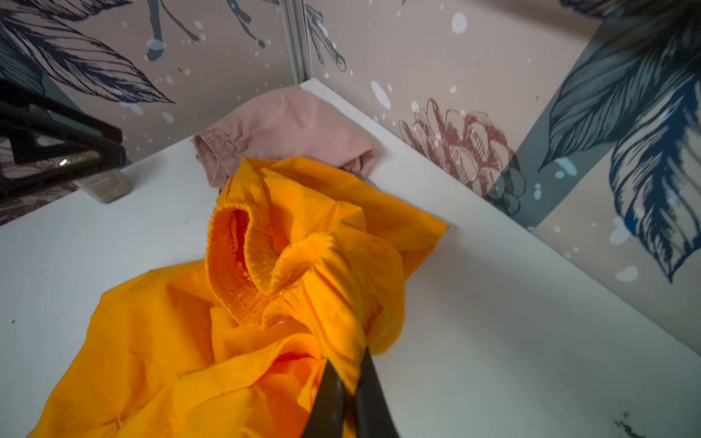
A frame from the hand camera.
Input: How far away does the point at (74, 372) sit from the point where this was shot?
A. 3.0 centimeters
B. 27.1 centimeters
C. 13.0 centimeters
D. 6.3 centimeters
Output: B.
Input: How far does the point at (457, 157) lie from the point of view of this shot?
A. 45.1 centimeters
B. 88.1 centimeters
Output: A.
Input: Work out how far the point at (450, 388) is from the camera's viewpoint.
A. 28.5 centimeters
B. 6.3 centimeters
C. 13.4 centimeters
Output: A.
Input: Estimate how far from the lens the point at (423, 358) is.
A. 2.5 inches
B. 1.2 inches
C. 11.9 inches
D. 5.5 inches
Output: C.
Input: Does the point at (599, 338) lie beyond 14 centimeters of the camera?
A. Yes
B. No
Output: A.
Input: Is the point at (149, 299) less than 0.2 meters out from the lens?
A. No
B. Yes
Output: A.
